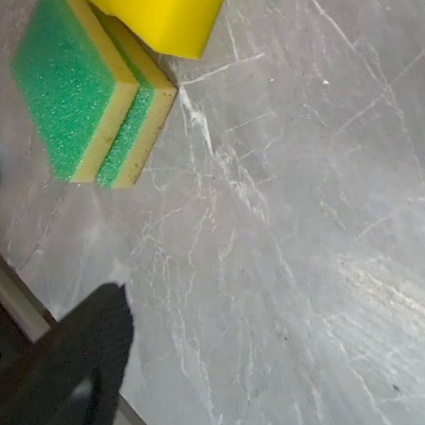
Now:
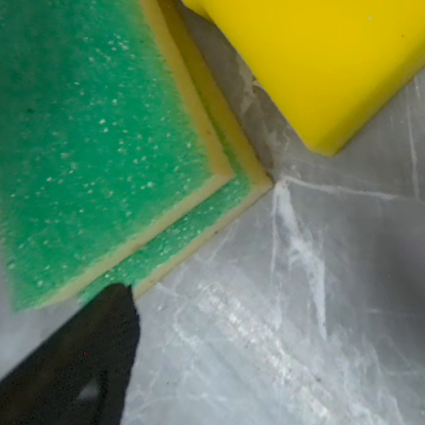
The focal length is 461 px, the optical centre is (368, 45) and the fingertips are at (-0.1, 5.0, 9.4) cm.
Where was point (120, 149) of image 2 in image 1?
[80, 90]
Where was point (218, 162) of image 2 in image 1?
[124, 78]
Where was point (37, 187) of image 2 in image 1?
[56, 125]
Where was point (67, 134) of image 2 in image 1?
[61, 95]
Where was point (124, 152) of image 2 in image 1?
[81, 90]
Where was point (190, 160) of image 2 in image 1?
[106, 80]
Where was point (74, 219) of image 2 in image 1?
[70, 131]
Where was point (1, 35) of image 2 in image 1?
[32, 66]
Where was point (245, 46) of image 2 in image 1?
[126, 17]
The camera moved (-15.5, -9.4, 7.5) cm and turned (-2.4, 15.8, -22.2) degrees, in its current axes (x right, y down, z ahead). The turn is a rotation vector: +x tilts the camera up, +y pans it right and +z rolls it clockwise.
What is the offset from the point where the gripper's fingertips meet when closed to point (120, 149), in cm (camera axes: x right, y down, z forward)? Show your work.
In image 1: (80, 90)
Lens distortion: small
Corrected for the turn = (80, 90) rotated by (2.4, -15.8, 22.2) degrees = (-128, -90)
Shift in x = -128 - 120 = -248 px
Pixels from centre = -128 - 368 = -496 px
Depth = (focal length * move right - pixels from centre * move ahead) / shift = (461 * (-15.5) - (-496) * 7.5) / (-248) = (-7145.5 - (-3720)) / (-248) = -3425.5 / (-248) = 13.8 cm
Right of the camera ~ -7.4 cm
Down from the camera ~ 2.9 cm
Offset = (right, down, depth) - fingertips = (-7.4, 2.9, 13.8) - (-0.1, 5.0, 9.4) = (-7.3, -2.1, 4.4) cm
Is that point where the fingertips would close? no
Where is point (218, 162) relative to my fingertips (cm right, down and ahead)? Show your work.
In image 1: (124, 78)
Lens distortion: small
Corrected for the turn = (124, 78) rotated by (2.4, -15.8, 22.2) degrees = (-58, -80)
Shift in x = -58 - 218 = -276 px
Pixels from centre = -58 - 368 = -426 px
Depth = (focal length * move right - pixels from centre * move ahead) / shift = (461 * (-15.5) - (-426) * 7.5) / (-276) = (-7145.5 - (-3195)) / (-276) = -3950.5 / (-276) = 14.3 cm
Right of the camera ~ -4.6 cm
Down from the camera ~ 3.4 cm
Offset = (right, down, depth) - fingertips = (-4.6, 3.4, 14.3) - (-0.1, 5.0, 9.4) = (-4.5, -1.6, 4.9) cm
Is that point where the fingertips would close? no
